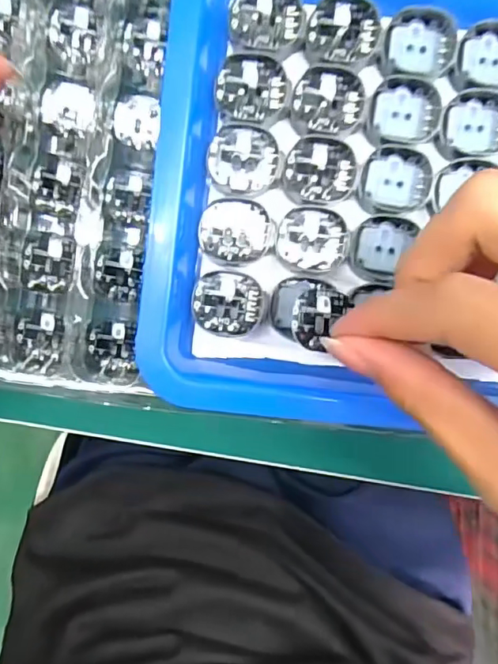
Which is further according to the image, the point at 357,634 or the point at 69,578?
the point at 69,578

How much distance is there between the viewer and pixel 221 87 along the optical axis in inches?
7.87

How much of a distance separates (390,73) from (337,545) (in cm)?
26.3

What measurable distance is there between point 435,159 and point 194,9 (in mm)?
109

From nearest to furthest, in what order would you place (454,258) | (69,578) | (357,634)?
(454,258) → (357,634) → (69,578)

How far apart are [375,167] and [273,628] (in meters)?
0.26

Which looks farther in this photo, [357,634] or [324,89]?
[357,634]

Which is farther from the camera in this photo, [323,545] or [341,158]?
[323,545]

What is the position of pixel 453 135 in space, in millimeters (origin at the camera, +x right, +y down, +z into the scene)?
(81, -78, 209)

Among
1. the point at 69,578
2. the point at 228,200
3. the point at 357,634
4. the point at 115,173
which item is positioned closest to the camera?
the point at 228,200

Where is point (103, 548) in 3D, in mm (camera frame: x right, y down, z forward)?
(-94, 141, 342)

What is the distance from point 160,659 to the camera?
0.29m

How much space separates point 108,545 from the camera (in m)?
0.34

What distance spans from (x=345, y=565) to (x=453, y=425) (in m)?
0.21

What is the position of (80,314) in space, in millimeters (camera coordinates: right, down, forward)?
(-74, -8, 230)

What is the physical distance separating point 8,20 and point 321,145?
0.14 meters

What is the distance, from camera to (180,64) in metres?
0.18

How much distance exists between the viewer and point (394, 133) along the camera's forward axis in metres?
0.21

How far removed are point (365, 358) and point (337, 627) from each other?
223 mm

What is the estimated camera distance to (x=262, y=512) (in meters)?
0.33

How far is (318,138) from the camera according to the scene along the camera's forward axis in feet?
0.67

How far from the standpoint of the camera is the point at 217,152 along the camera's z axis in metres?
0.20

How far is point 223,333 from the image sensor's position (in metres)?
0.20
